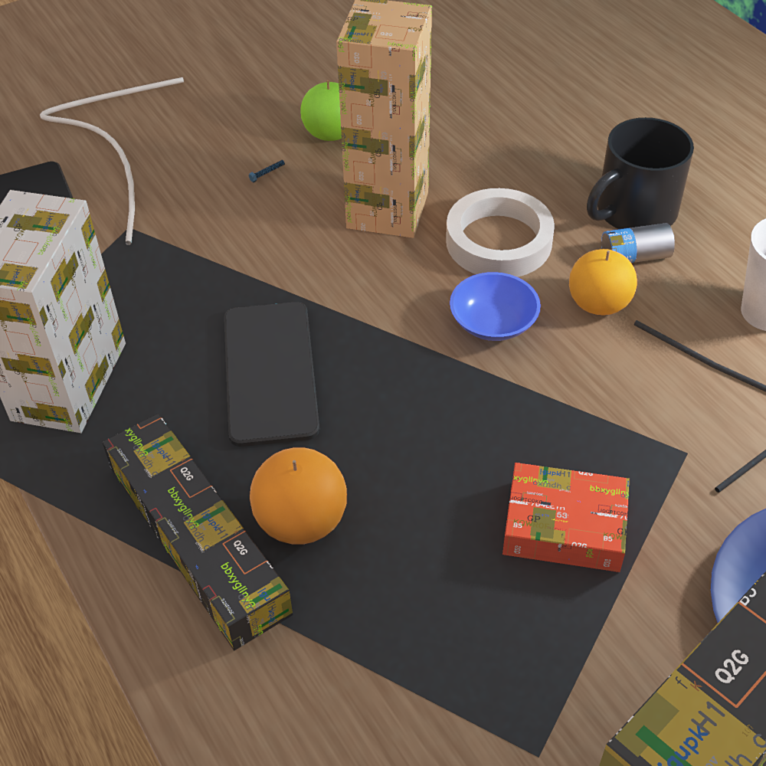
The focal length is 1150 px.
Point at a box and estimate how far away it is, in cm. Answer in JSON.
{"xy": [567, 517], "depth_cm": 87.5}
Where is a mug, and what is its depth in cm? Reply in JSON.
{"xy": [638, 185], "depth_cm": 107.8}
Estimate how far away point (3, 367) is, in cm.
92.2
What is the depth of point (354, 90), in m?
1.005
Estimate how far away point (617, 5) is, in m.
1.384
